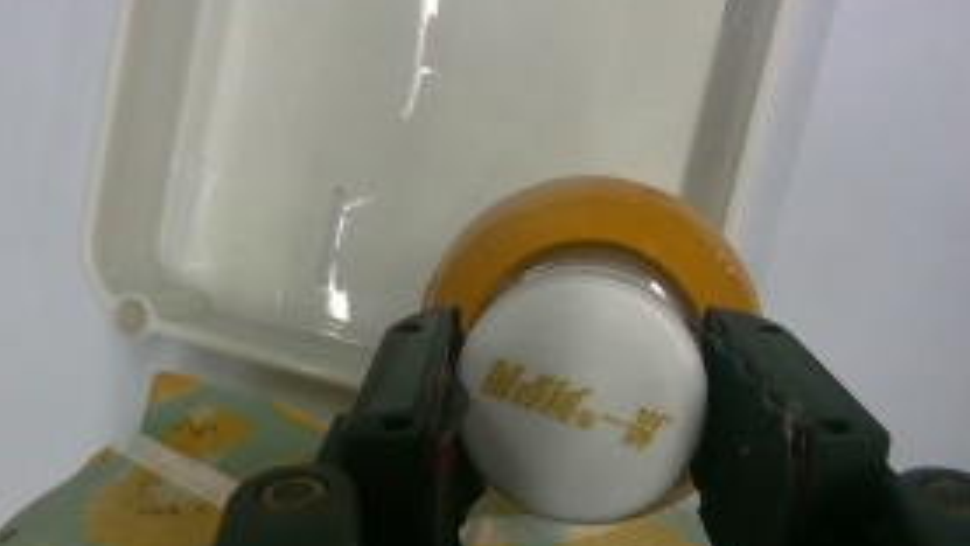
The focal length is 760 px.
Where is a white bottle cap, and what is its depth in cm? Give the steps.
Location: (579, 358)
Endpoints: (583, 271), (583, 519)
Span in pixels = 519 − 271 = 248 px
Physical span ≈ 3.1 cm
Distance from the camera = focal length × physical span ÷ span in pixels = 760 × 3.1 ÷ 248 = 9.5 cm
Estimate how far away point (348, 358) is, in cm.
27.0
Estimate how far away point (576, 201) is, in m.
0.121
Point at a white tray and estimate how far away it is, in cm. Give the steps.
Location: (379, 75)
Endpoints: (99, 155), (737, 155)
Span in pixels = 737 − 99 = 638 px
Physical span ≈ 21.1 cm
Distance from the camera = focal length × physical span ÷ span in pixels = 760 × 21.1 ÷ 638 = 25.1 cm
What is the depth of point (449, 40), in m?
0.262
